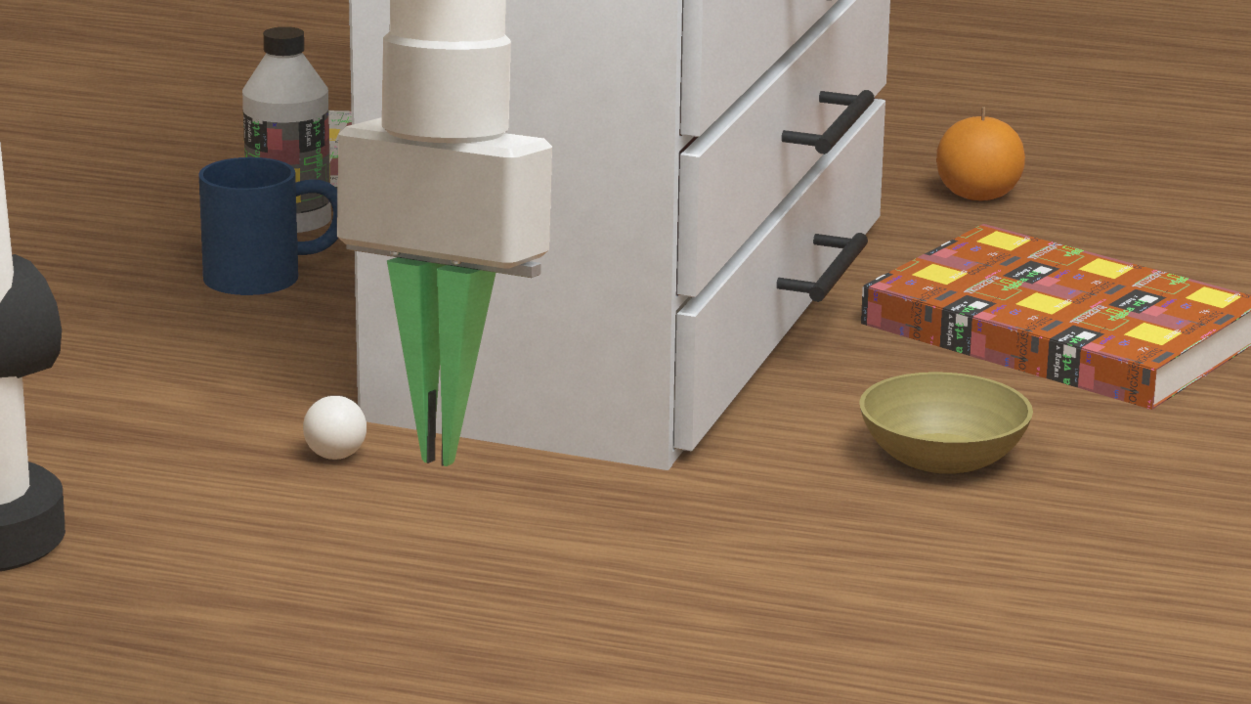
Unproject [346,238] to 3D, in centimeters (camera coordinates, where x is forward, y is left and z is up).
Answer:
(151.7, 13.3, 5.4)

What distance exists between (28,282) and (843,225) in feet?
2.224

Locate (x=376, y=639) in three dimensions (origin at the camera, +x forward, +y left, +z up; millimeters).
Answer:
(1778, 139, -161)

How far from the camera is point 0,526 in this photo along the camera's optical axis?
1.833m

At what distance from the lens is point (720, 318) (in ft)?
6.594

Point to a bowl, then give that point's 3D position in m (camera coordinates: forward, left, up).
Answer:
[945, 419], at (2.040, -0.206, -0.044)

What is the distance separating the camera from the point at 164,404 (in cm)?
207.1

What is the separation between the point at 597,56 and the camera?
1.899m

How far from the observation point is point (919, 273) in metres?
2.224

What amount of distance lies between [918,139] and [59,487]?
93.7 cm

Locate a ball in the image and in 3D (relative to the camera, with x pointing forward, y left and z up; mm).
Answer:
(334, 427), at (1973, 181, -47)

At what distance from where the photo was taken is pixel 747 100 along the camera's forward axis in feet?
6.601

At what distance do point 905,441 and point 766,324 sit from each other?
0.193 meters

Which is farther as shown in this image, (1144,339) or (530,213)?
(1144,339)

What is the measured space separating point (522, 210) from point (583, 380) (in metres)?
0.513

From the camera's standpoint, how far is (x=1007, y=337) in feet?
7.016

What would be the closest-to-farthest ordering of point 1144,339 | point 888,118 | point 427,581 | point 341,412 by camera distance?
point 427,581
point 341,412
point 1144,339
point 888,118

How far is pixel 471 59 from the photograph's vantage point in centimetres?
146.8

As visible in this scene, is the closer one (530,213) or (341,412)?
(530,213)
